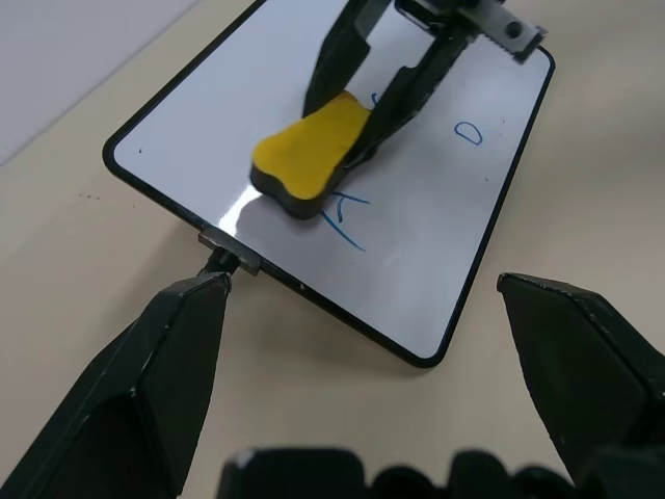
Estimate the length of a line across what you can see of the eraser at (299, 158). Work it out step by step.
Real size: about 5.8 cm
Edge pixels: (275, 198), (339, 95)
Size in the image = sqrt((339 - 275)^2 + (198 - 95)^2) = 121 px
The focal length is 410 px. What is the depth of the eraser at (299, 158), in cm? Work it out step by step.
Depth = focal length * real size / size in the image = 410 * 5.8 / 121 = 19.7 cm
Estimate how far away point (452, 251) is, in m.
0.21
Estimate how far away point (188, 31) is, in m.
0.33
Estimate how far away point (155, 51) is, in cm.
31.6
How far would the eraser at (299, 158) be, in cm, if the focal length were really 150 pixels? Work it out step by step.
Depth = focal length * real size / size in the image = 150 * 5.8 / 121 = 7.2 cm
